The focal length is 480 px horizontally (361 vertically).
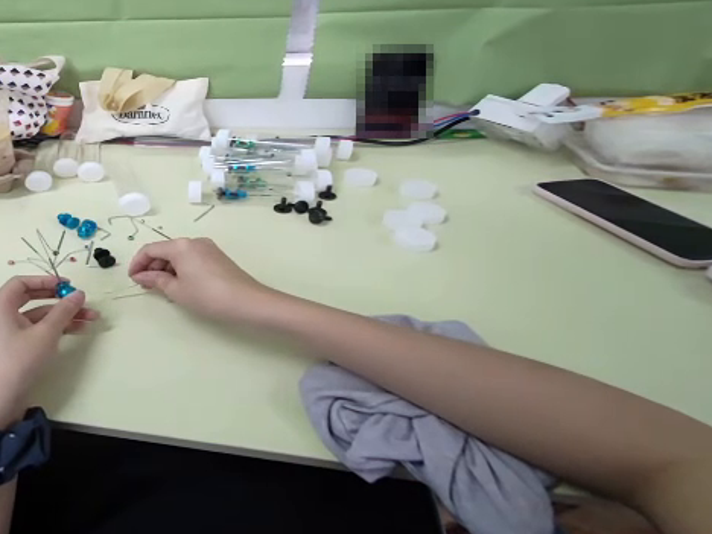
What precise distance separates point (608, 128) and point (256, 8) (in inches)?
17.70

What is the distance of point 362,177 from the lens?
2.175 feet

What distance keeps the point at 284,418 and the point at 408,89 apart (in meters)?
0.612

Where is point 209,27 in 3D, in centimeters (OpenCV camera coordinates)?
(-16.2, -42.9, 60.7)

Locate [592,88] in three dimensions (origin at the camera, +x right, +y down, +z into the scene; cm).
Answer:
(30.3, -32.9, 83.4)

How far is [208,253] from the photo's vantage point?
0.379 metres

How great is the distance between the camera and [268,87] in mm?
702

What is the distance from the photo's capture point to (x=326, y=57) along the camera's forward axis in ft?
2.282

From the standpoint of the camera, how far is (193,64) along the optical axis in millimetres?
644

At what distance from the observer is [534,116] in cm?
70.5

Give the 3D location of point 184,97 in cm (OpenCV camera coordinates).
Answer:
(-20.8, -30.9, 64.3)

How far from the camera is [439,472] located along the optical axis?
365 millimetres

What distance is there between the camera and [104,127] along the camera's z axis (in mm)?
630

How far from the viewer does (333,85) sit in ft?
2.404
